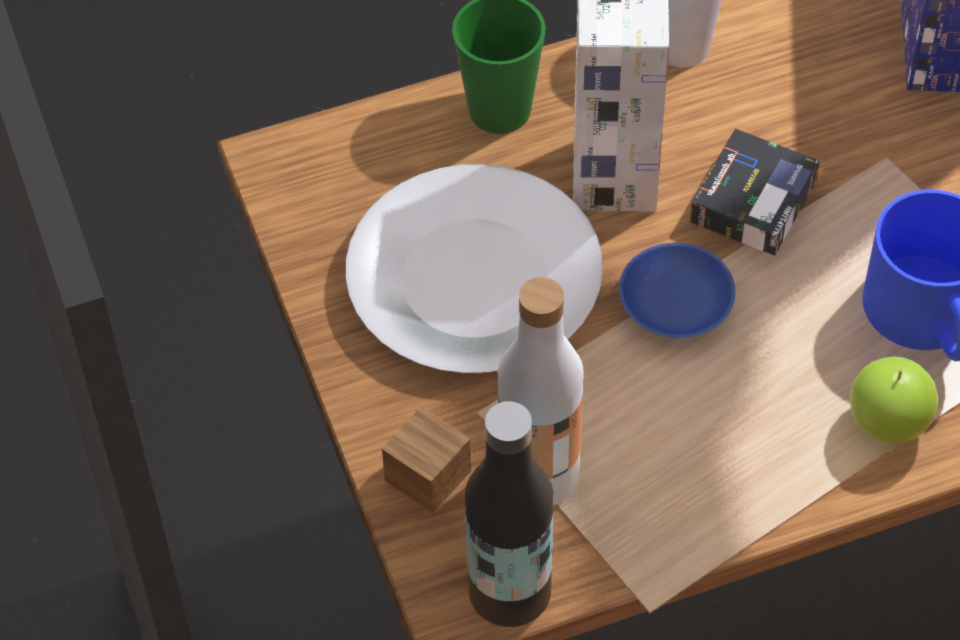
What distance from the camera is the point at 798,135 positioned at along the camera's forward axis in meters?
1.93

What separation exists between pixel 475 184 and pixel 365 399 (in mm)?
214

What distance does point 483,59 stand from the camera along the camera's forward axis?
1.85 m

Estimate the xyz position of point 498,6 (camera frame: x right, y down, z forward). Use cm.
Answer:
(1.5, -25.4, 189.4)

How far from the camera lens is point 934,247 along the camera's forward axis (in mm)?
1838

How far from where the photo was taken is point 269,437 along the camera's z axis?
8.287 feet

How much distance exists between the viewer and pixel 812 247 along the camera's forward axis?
1862 millimetres

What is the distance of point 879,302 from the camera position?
5.869ft

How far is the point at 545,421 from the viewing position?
5.352ft

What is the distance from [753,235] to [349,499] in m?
0.77

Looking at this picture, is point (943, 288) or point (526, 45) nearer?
point (943, 288)

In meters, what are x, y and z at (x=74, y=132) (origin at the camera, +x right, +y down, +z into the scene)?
(-0.481, -0.223, 2.771)

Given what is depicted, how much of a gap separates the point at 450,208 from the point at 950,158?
0.41 metres

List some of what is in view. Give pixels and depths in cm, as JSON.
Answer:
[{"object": "plate", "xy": [467, 263], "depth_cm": 185.6}, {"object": "bottle", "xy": [546, 383], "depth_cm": 160.4}]

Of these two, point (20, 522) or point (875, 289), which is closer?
point (875, 289)

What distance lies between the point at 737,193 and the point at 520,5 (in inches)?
9.15

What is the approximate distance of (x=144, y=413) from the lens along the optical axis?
8.352ft

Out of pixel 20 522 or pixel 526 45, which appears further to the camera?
pixel 20 522
